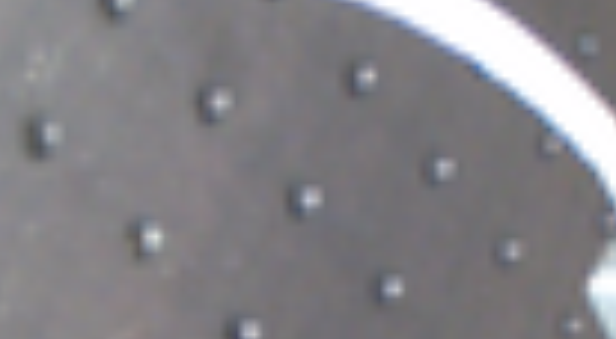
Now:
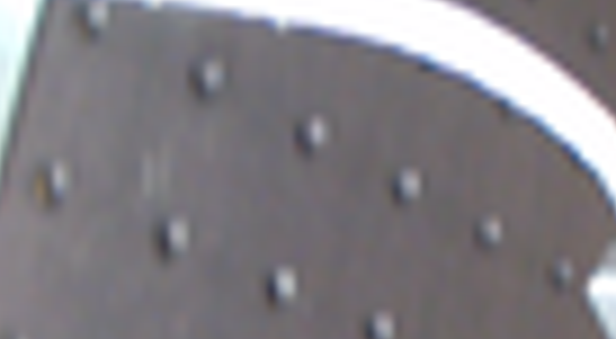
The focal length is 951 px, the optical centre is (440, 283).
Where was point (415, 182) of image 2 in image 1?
[315, 200]
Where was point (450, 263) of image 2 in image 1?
[339, 301]
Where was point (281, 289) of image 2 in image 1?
[146, 245]
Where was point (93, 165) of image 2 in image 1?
out of view
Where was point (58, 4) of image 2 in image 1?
out of view
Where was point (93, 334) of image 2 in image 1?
out of view
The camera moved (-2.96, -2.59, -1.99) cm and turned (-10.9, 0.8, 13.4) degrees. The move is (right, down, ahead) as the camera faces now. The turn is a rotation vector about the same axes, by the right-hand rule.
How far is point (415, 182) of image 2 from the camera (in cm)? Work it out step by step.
Match in image 1: (315, 200)
Lens distortion: too large to triangulate
Estimated depth ≈ 21.0 cm
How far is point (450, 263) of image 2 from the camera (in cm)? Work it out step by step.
Match in image 1: (339, 301)
Lens distortion: small
With the camera's turn undone = (339, 301) rotated by (10.9, -0.8, -13.4) degrees = (310, 145)
Disparity in x = 310 - 450 = -140 px
Pixels from centre = 310 - 440 = -130 px
Depth = (focal length * move right - pixels from centre * move ahead) / disparity = (951 * (-2.96) - (-130) * (-1.99)) / (-140) = (-2814.96 - 258.7) / (-140) = -3073.66 / (-140) = 22.0 cm
